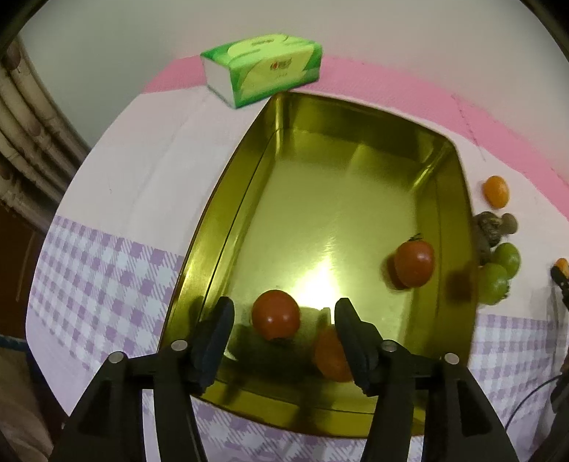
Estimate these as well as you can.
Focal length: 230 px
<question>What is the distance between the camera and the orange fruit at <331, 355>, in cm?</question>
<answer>10.7 centimeters</answer>
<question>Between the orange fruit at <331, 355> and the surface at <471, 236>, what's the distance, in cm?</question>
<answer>12.4 centimeters</answer>
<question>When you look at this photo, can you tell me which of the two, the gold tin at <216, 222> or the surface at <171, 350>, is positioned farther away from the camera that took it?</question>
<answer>the gold tin at <216, 222></answer>
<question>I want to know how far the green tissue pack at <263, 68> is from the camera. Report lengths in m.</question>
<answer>0.207 meters</answer>
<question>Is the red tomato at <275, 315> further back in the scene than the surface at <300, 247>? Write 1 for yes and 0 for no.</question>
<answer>0</answer>
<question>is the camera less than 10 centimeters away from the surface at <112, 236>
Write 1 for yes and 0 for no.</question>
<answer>0</answer>
